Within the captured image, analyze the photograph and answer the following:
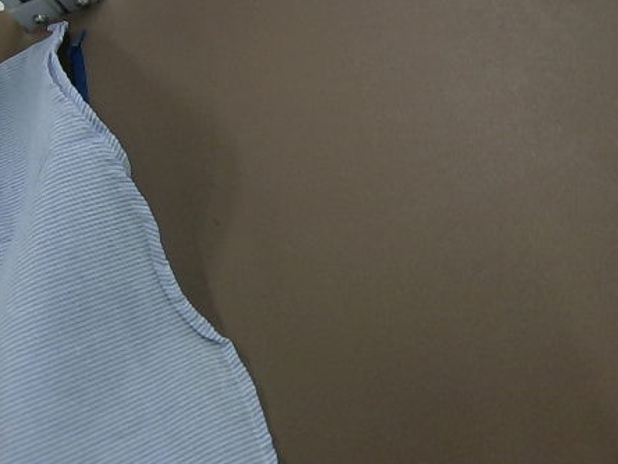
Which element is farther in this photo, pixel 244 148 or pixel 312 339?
pixel 244 148

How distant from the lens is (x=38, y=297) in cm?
32.6

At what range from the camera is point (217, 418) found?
0.310 metres

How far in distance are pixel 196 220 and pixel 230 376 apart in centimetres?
9.0

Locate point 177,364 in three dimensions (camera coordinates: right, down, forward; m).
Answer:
(-0.066, 0.067, 0.325)

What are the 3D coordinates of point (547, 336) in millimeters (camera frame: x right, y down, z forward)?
(105, 46, 293)

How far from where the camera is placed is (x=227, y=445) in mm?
304

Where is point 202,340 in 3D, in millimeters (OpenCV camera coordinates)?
(-55, 55, 330)

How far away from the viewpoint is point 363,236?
1.082 ft

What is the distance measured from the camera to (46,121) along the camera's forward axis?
1.167 feet

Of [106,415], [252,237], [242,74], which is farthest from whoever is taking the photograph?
[242,74]

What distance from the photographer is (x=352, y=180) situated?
341mm

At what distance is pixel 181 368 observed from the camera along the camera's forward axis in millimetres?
323

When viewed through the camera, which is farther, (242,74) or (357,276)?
(242,74)

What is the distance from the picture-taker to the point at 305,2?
387 mm

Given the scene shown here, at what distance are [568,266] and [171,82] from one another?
0.815 feet

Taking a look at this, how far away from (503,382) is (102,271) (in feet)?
0.667

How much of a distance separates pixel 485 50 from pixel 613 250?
0.403 ft

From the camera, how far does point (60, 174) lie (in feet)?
1.112

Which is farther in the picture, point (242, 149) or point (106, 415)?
point (242, 149)

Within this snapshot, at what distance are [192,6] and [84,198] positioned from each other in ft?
0.506

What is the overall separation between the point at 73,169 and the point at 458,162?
20.2cm

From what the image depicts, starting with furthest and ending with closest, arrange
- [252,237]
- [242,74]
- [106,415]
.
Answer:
1. [242,74]
2. [252,237]
3. [106,415]
